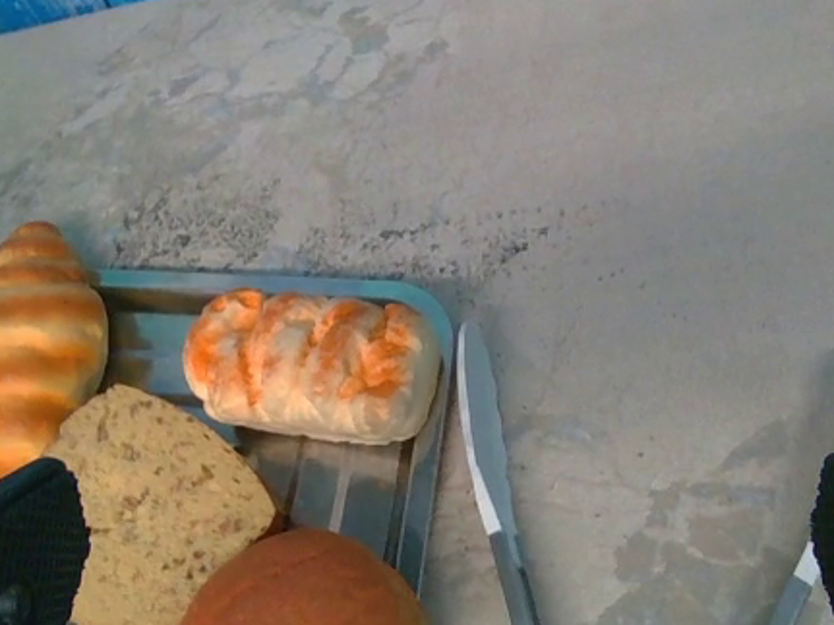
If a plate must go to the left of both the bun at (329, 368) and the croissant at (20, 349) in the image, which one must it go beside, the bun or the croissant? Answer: The croissant
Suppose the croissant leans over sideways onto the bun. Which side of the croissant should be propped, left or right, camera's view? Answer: Right
